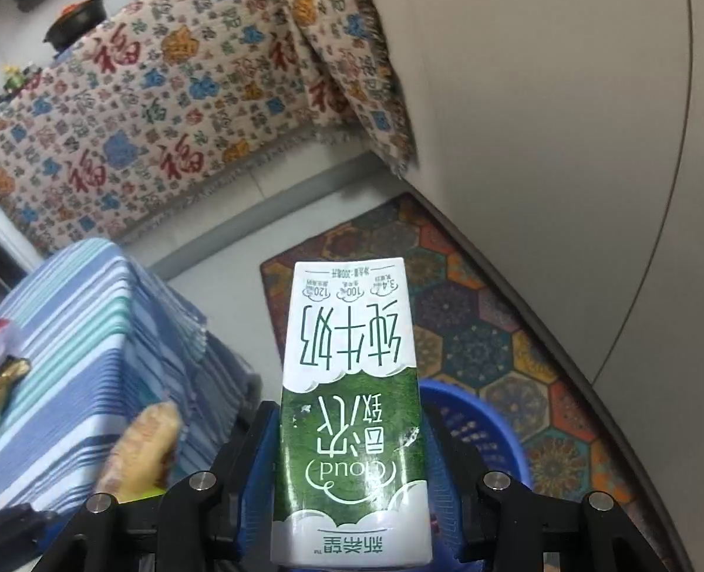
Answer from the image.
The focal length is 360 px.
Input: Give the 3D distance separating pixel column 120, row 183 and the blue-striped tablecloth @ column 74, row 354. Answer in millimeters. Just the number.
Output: 747
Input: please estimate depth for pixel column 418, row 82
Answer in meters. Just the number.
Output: 0.530
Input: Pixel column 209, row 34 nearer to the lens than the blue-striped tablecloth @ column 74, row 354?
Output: No
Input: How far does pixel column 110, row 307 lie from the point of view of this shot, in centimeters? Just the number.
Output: 26.5
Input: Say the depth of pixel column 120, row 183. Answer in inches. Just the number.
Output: 31.2
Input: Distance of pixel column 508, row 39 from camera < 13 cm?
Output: No
